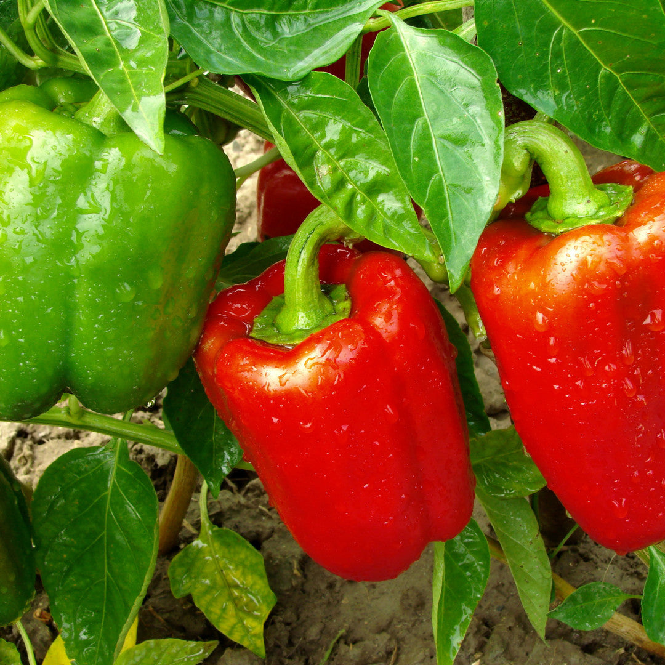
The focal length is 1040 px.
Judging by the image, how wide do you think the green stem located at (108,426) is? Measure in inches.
0.3 in.
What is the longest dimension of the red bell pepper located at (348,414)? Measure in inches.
4.2 in.
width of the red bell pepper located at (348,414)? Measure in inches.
2.8 in.
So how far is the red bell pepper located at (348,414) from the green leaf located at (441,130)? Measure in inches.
3.7 in.
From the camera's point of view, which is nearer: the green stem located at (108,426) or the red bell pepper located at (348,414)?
The red bell pepper.
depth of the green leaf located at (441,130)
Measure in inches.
11.1 in.
